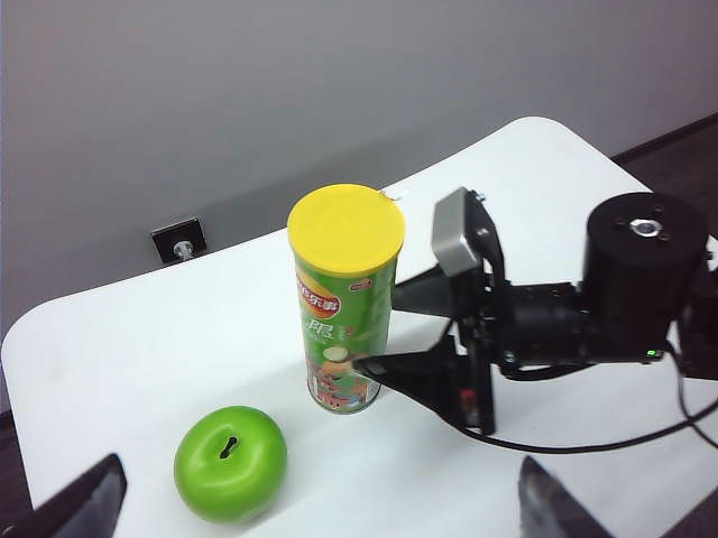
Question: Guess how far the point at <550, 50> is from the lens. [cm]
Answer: 112.6 cm.

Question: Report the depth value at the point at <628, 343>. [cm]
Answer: 31.3 cm.

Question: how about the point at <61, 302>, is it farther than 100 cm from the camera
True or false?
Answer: False.

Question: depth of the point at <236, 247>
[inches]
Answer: 22.1 in.

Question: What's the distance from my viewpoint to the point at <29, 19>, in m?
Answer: 0.601 m.

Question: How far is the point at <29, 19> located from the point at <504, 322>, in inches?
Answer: 25.7 in.

